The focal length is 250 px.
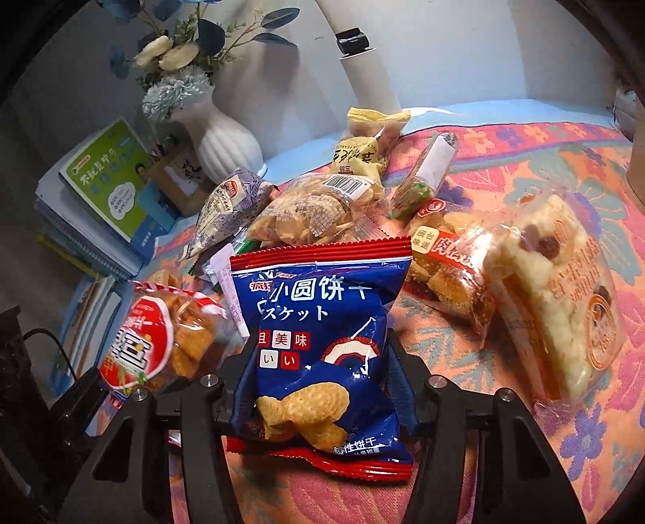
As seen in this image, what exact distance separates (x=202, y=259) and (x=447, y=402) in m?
0.230

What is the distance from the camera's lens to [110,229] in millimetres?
319

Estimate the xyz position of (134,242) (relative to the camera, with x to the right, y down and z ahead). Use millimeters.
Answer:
(-337, -49, 355)

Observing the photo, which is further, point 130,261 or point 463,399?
point 130,261

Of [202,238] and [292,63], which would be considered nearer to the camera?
[202,238]

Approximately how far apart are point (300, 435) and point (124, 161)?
519 millimetres

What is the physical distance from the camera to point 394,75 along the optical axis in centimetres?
25.6

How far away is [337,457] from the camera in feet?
0.261

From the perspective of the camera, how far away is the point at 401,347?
95 mm

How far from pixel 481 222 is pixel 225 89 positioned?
1.306 feet

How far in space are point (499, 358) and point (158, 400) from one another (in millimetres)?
147

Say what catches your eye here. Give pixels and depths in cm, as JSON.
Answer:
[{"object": "blue round-biscuit bag", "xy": [319, 323], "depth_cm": 9.5}, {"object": "blue biscuit packet", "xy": [319, 343], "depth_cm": 9.4}]

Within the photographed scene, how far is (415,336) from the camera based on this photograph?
11.8cm

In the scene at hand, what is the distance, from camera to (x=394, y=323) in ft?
0.419

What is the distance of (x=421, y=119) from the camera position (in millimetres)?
189

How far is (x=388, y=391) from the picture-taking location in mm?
92

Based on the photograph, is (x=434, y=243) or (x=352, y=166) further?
(x=352, y=166)

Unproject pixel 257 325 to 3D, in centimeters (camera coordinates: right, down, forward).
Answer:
(-3.1, 2.8, 11.7)
